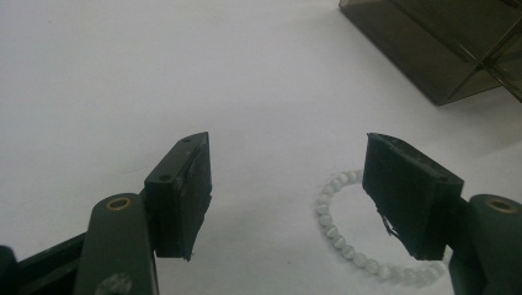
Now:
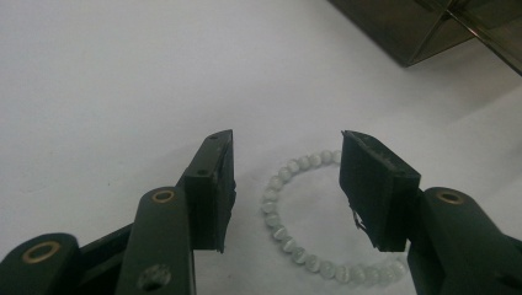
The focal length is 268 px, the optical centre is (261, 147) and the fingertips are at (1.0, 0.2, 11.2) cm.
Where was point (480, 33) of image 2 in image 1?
[507, 83]
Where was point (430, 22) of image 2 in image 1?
[464, 70]
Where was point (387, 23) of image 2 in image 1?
[424, 66]
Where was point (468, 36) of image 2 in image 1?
[496, 84]
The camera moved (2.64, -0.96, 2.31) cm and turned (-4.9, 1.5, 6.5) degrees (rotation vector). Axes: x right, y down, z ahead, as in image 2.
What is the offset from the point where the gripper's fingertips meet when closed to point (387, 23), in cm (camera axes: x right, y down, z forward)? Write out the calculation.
Match in image 1: (424, 66)
Lens distortion: small, but the parallax is too slight for a reliable depth
Depth ~ 16.1 cm
Right of the camera = (x - centre x) * depth / focal length = (387 - 261) * 16.1 / 268 = 7.6 cm
Down from the camera = (y - centre y) * depth / focal length = (23 - 147) * 16.1 / 268 = -7.4 cm
Offset = (right, down, depth) - fingertips = (7.6, -7.4, 16.1) - (1.0, 0.2, 11.2) = (6.6, -7.6, 4.9) cm
Would the fingertips close on that exact spot? no
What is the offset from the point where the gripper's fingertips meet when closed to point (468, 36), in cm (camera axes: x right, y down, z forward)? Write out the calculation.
Match in image 1: (496, 84)
Lens distortion: small, but the parallax is too slight for a reliable depth
Depth ~ 17.0 cm
Right of the camera ~ 13.3 cm
Down from the camera ~ -7.2 cm
Offset = (right, down, depth) - fingertips = (13.3, -7.2, 17.0) - (1.0, 0.2, 11.2) = (12.3, -7.4, 5.8) cm
Would the fingertips close on that exact spot? no
